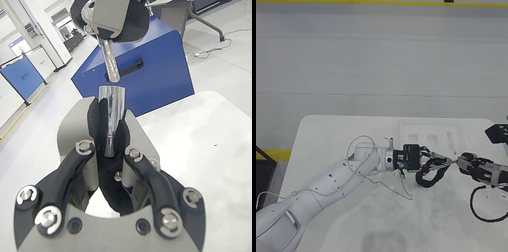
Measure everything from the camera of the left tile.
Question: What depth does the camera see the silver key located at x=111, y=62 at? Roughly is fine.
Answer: 0.1 m

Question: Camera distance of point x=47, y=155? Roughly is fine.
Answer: 1.8 m

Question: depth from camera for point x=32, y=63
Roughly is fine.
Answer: 4.7 m

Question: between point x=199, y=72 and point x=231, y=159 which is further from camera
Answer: point x=199, y=72

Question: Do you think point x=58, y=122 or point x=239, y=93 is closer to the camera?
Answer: point x=239, y=93

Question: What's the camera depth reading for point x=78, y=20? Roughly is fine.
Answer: 0.1 m

